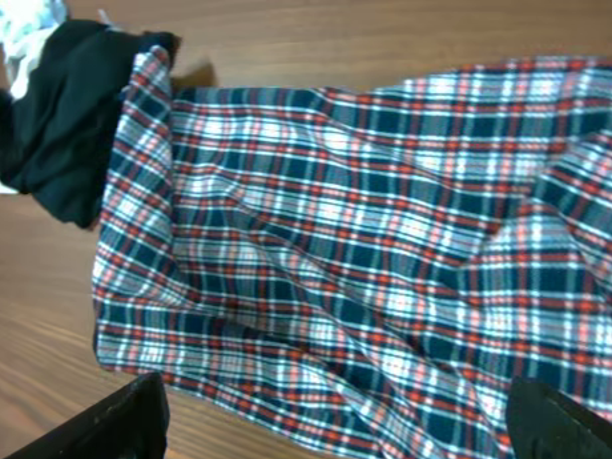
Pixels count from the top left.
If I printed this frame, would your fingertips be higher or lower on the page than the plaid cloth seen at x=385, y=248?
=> lower
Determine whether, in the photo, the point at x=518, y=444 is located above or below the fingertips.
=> below
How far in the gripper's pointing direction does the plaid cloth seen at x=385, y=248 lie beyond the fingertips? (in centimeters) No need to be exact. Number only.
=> 29
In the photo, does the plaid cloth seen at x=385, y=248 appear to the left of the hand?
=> no
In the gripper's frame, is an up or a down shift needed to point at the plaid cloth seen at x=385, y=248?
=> down
